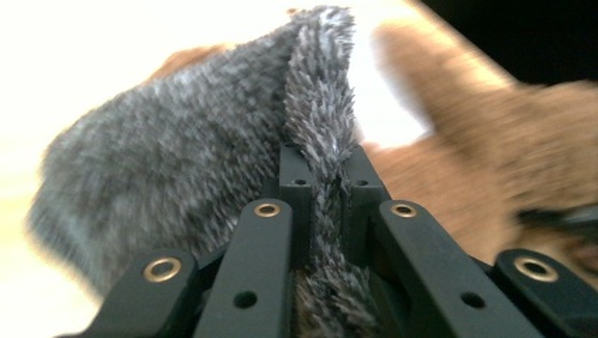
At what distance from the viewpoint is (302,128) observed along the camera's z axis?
3.92 inches

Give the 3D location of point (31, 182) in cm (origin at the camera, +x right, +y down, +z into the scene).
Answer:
(-17.8, 0.9, 20.3)

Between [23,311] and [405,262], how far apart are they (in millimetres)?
205

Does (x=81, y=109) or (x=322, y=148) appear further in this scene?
(x=81, y=109)

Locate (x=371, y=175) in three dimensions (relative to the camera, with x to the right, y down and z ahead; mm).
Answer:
(22, 2, 89)

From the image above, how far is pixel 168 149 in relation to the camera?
118 mm

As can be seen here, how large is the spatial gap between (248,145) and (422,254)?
0.074m

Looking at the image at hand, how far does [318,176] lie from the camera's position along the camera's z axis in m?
0.094

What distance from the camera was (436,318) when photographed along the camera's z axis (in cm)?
4.9

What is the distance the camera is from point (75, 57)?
279 millimetres

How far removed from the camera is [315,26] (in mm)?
104

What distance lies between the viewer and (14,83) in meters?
0.246

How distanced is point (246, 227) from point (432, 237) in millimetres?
42

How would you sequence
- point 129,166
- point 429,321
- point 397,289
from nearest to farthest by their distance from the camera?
1. point 429,321
2. point 397,289
3. point 129,166

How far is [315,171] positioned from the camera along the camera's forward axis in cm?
9.4

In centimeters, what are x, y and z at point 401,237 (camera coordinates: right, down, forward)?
(2.3, 1.5, 6.7)

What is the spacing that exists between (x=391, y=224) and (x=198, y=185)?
0.073 meters

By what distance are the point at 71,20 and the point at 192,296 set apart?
367 mm

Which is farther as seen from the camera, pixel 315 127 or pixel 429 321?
pixel 315 127

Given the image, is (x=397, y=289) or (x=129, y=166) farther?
(x=129, y=166)

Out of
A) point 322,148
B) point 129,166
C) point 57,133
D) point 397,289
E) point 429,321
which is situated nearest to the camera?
point 429,321

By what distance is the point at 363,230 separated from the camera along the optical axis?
3.38 inches

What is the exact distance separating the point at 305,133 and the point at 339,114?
0.013 meters
